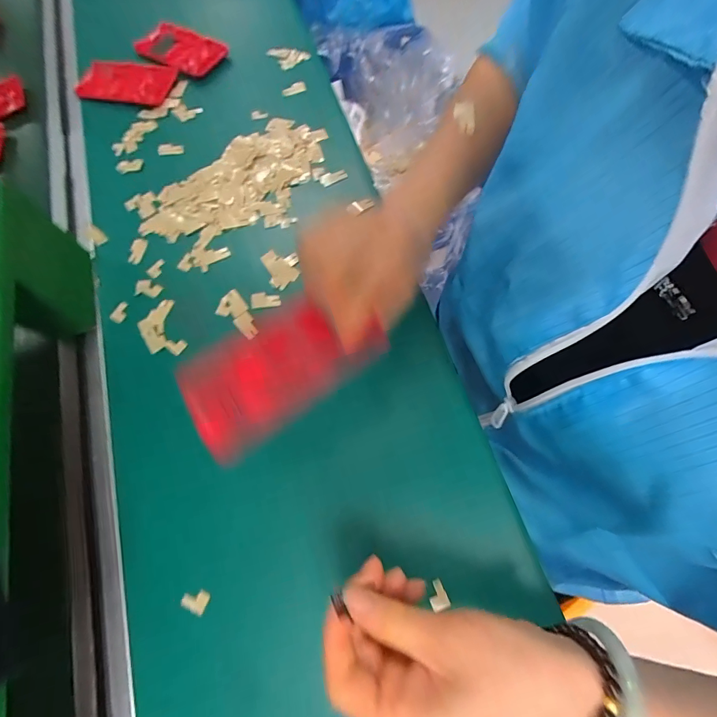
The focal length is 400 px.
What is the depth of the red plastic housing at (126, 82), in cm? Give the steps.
Edge pixels: (82, 77), (172, 88)
Actual span ~ 11.5 cm
Apparent span = sqrt((172 - 82)**2 + (88 - 77)**2) = 91 px
Distance = focal length * actual span / apparent span = 400 * 11.5 / 91 = 50.5 cm
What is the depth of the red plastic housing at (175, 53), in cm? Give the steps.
Edge pixels: (145, 36), (219, 65)
Actual span ~ 10.3 cm
Apparent span = sqrt((219 - 145)**2 + (65 - 36)**2) = 79 px
Distance = focal length * actual span / apparent span = 400 * 10.3 / 79 = 52.2 cm
